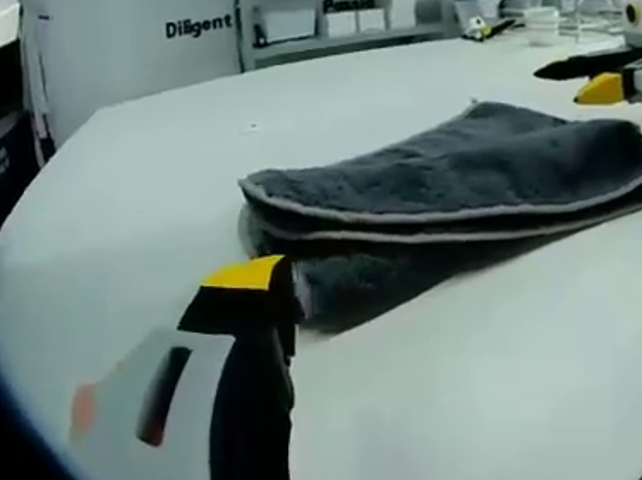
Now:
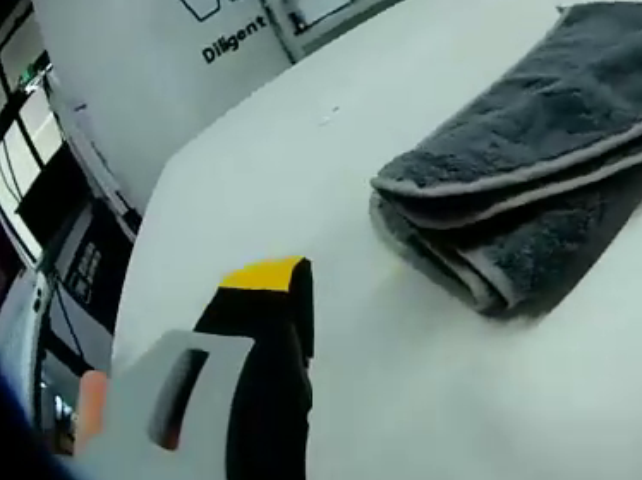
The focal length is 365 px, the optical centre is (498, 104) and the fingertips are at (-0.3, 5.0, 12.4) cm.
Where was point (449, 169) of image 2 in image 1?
[294, 191]
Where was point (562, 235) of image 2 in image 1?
[362, 274]
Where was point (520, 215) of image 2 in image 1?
[335, 247]
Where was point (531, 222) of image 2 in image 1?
[342, 255]
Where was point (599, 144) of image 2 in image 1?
[424, 215]
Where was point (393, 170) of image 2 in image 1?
[257, 177]
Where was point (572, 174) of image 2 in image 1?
[391, 230]
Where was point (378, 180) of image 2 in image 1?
[243, 182]
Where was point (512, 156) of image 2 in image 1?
[348, 201]
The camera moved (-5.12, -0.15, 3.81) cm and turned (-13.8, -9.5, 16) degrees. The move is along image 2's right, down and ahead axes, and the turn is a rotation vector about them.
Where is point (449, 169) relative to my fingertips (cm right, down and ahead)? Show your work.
In image 1: (294, 191)
Lens distortion: too large to triangulate
Depth ≈ 18.0 cm
Right of the camera = (x - centre x) * depth / focal length = (449 - 498) * 18.0 / 365 = -2.4 cm
Down from the camera = (y - centre y) * depth / focal length = (169 - 104) * 18.0 / 365 = 3.2 cm
From the fingertips = (right, down, depth) - fingertips = (-2.4, 3.2, 18.0) - (-0.3, 5.0, 12.4) = (-2.1, -1.8, 5.6) cm
Is that point where the fingertips would close? no
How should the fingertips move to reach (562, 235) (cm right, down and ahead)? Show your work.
In image 1: (362, 274)
Lens distortion: too large to triangulate
Depth ≈ 16.8 cm
Right of the camera ≈ 3.1 cm
Down from the camera ≈ 6.4 cm
From the fingertips = (right, down, depth) - fingertips = (3.1, 6.4, 16.8) - (-0.3, 5.0, 12.4) = (3.4, 1.4, 4.4) cm
Is that point where the fingertips would close? no
